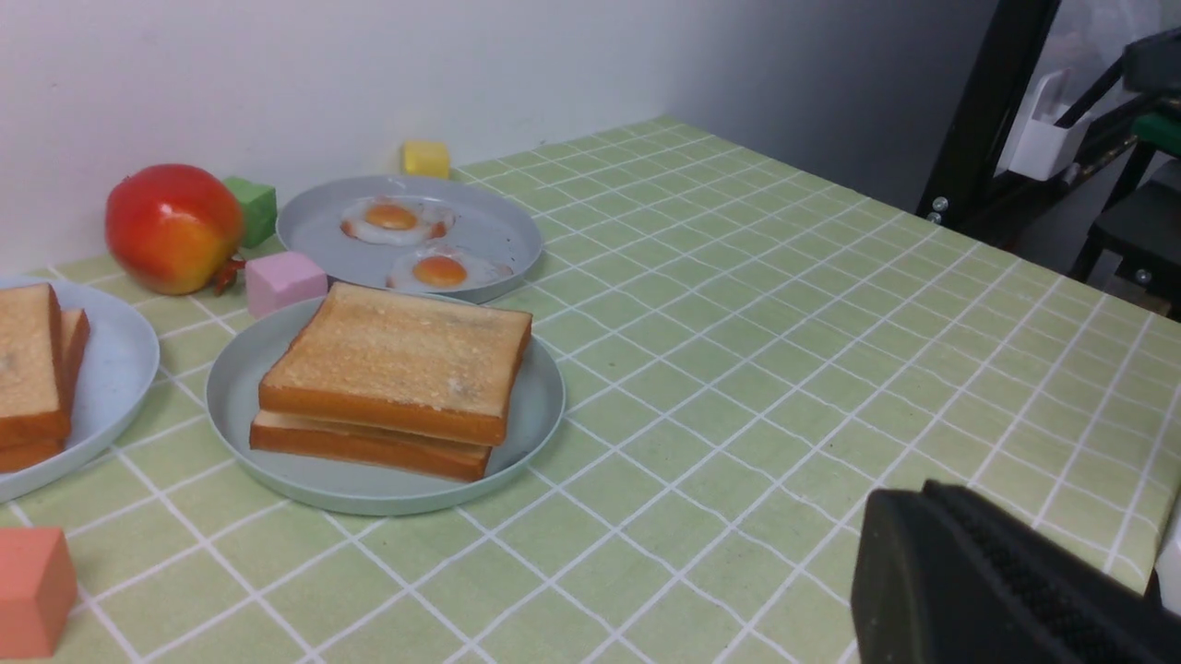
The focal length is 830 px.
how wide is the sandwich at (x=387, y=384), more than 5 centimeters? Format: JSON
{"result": true}
